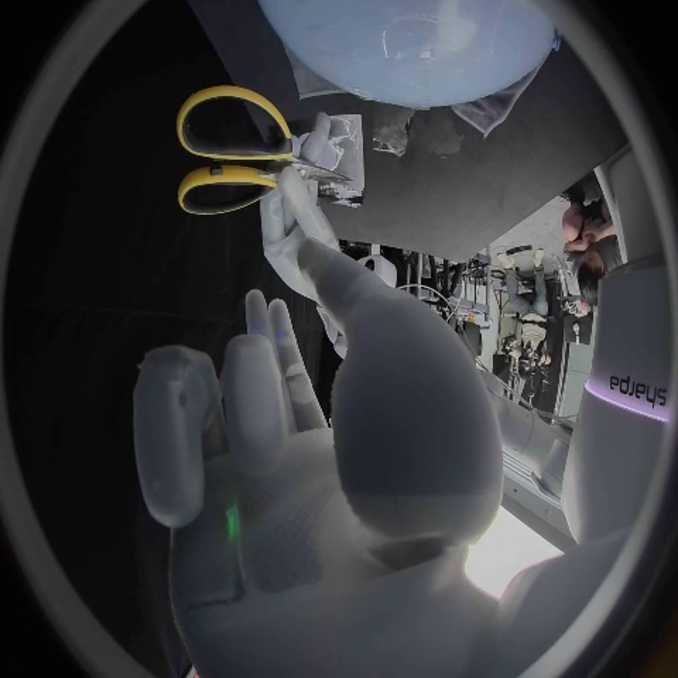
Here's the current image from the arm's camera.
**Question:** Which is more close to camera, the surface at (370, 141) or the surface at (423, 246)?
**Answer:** the surface at (370, 141)

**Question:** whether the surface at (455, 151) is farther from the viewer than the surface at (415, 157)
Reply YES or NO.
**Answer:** NO

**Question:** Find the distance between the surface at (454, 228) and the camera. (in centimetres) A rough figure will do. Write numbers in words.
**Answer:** forty-two centimetres

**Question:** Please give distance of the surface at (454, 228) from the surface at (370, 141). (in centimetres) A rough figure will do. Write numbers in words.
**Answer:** thirty centimetres

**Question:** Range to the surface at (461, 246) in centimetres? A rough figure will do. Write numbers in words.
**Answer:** forty-eight centimetres

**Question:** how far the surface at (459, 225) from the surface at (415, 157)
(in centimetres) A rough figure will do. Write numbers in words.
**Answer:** twenty-two centimetres

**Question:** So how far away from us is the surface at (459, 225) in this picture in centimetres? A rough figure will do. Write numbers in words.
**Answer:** forty centimetres

